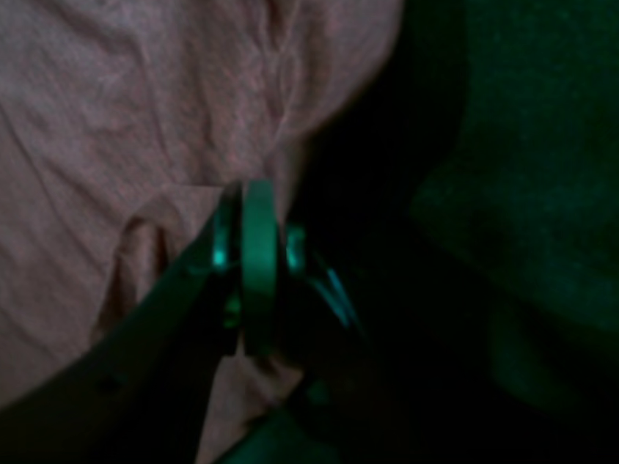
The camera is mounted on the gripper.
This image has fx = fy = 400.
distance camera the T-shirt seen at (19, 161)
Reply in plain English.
The camera is separated from the T-shirt seen at (19, 161) by 198 mm.
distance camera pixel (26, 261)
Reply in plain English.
The camera is separated from pixel (26, 261) by 203 mm.
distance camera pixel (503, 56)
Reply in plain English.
The camera is separated from pixel (503, 56) by 95 mm.
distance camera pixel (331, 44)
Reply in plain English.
The camera is separated from pixel (331, 44) by 103 mm.
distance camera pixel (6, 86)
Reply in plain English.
The camera is separated from pixel (6, 86) by 199 mm.
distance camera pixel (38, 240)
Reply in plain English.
The camera is separated from pixel (38, 240) by 195 mm.
